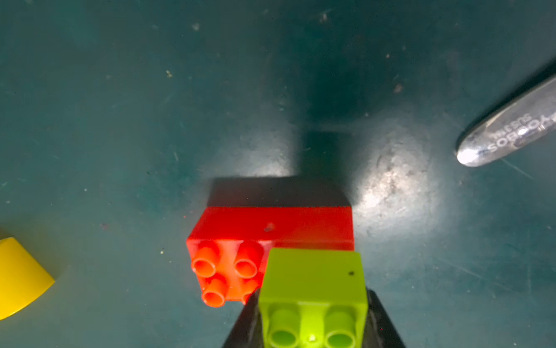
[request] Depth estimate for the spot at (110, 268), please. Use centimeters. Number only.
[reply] 15.6
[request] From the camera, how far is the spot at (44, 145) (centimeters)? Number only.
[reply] 12.3
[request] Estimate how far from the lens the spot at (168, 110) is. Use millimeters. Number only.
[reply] 106
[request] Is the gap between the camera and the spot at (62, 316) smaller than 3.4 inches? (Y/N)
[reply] N
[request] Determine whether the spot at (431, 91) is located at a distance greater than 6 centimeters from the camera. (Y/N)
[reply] Y
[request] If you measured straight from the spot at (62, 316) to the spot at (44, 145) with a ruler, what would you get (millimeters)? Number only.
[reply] 113
